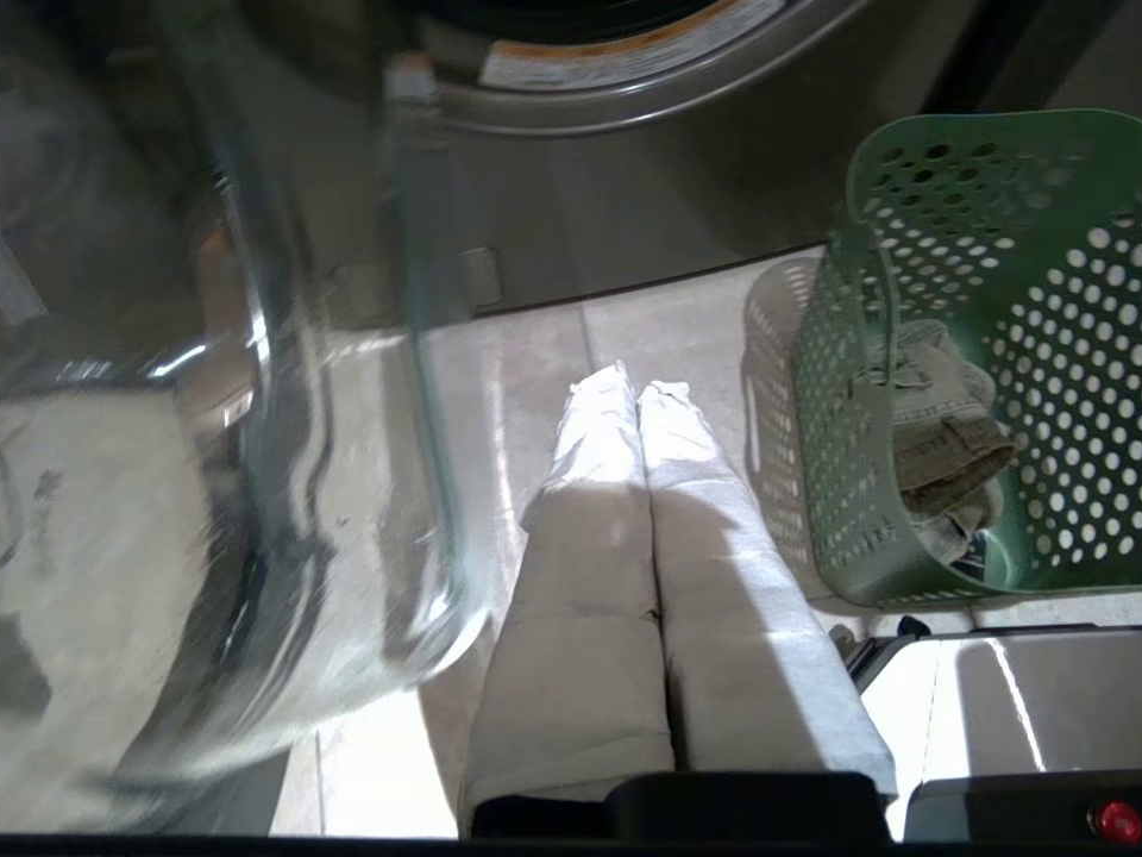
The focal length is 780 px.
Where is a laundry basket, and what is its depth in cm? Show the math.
Location: (1035, 230)
Edge pixels: (1049, 111), (1068, 592)
Size in the image = √((1068 − 1049)² + (592 − 111)²) = 481 px
Actual size ≈ 40.8 cm
Depth = focal length × actual size / size in the image = 780 × 40.8 / 481 = 66.2 cm
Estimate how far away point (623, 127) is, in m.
0.634
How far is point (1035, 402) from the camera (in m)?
0.755
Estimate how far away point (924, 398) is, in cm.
74.4
